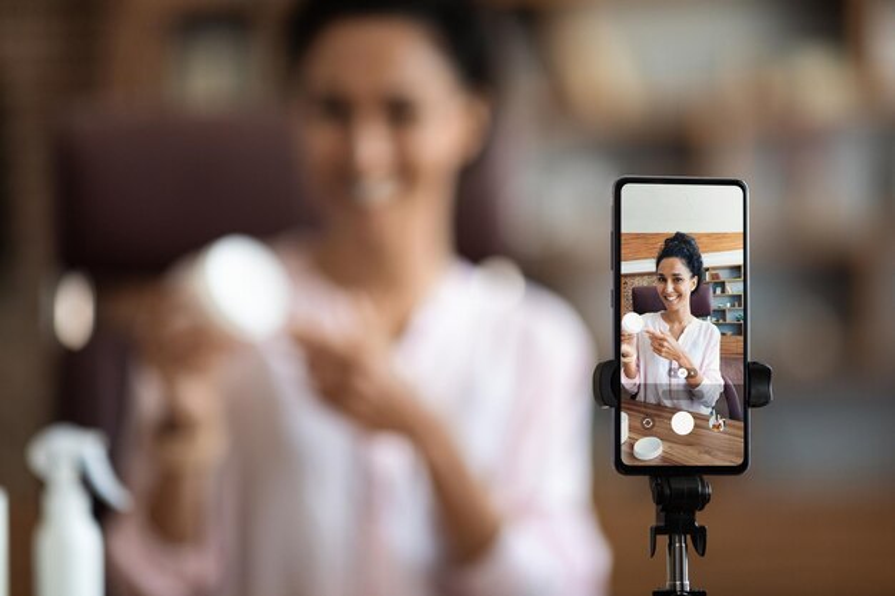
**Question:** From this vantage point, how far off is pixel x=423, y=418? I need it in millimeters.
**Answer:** about 1631 mm

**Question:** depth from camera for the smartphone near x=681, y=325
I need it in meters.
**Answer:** about 1.013 m

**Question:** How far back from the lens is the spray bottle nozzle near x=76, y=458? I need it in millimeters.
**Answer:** about 1214 mm

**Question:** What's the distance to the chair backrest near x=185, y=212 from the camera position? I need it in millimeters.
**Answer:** about 1939 mm

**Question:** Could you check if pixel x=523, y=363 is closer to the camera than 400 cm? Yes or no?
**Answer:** yes

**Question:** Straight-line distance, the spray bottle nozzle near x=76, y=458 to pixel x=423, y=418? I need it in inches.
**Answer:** about 18.7 in

